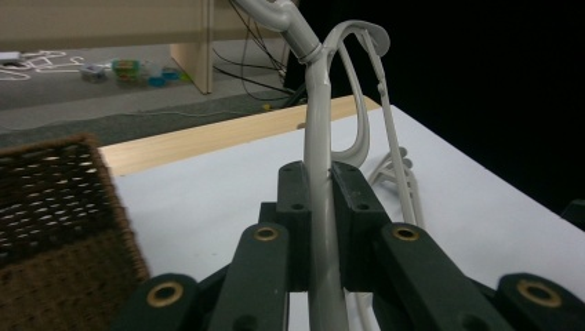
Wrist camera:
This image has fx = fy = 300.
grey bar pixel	(322, 228)
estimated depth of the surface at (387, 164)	49 centimetres
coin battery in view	false
